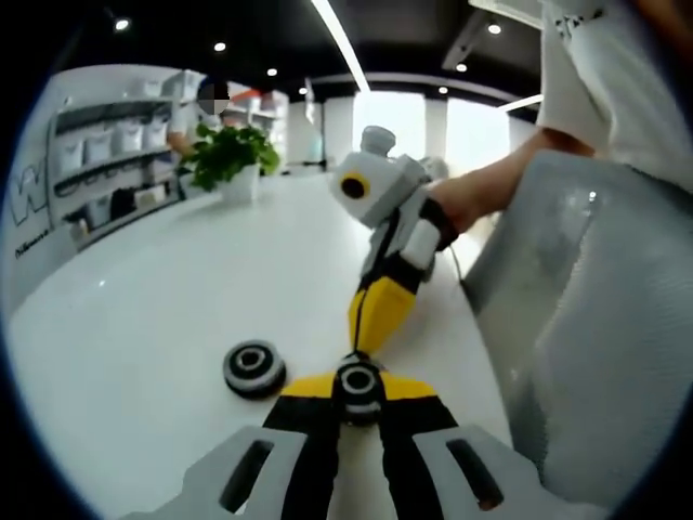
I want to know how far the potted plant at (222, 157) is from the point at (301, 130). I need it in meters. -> 4.81
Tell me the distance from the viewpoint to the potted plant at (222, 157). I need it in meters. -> 0.58
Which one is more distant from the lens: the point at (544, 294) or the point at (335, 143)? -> point at (335, 143)
